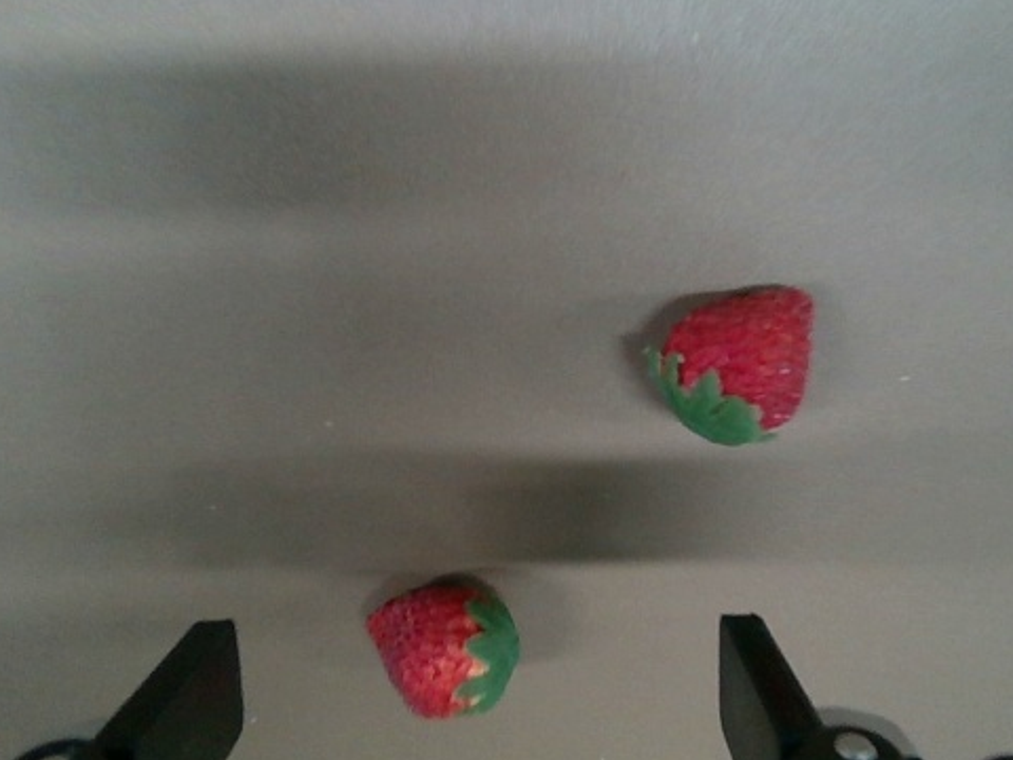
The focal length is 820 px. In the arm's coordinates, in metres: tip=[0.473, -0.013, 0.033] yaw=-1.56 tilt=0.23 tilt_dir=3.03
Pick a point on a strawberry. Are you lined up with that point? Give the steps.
Strawberry: pixel (446, 649)
Spot straight below the gripper: (494, 516)
Error right in the image: about -0.011 m
Error up in the image: about -0.024 m
Image right, in the arm's axes = (cos(yaw), sin(yaw)) = (cos(-1.56), sin(-1.56)) = (0.011, -1.000)
Image up, in the arm's axes = (-sin(yaw), cos(yaw)) = (1.000, 0.011)
Move = error right * image right + error up * image up = -0.011 * (0.011, -1.000) + (-0.024) * (1.000, 0.011) = (-0.024, 0.011) m
Target = tip + move = (0.473, -0.013) + (-0.024, 0.011) = (0.449, -0.002) m
Length of the move = sqrt((-0.024)^2 + 0.011^2) = 0.026 m
Lined up (within 0.02 m)? 0.026 >= 0.02, so no
